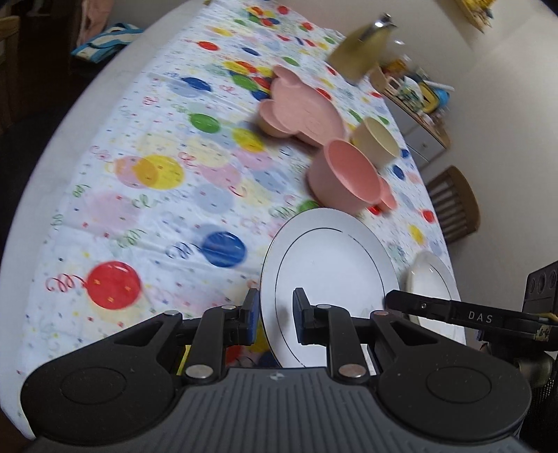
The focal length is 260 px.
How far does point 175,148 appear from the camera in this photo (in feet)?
0.892

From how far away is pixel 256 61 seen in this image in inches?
18.92

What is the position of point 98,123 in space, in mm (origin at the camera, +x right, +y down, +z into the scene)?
(-204, -126, 230)

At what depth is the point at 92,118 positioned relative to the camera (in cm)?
22.8

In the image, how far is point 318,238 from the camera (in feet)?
0.637

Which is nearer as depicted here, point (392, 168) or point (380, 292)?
point (380, 292)

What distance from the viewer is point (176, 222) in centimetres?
23.5

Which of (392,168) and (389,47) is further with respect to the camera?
(389,47)

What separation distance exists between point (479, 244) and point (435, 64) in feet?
3.206

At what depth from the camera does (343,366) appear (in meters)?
0.061

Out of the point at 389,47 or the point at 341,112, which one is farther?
the point at 389,47

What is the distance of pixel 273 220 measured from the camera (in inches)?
11.78

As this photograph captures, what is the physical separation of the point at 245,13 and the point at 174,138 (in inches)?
26.96

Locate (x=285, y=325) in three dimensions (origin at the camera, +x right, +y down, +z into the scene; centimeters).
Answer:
(0.6, 5.7, 15.3)

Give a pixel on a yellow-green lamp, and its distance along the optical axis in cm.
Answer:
(359, 52), 64.0 cm

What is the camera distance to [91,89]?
0.241m

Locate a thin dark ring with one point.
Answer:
[331, 275]

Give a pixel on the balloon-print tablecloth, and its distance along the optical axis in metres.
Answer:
[167, 195], 0.243 metres

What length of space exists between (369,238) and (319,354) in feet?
0.365

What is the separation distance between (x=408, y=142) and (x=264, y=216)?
1.162m

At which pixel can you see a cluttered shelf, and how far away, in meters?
(415,94), 0.941 meters
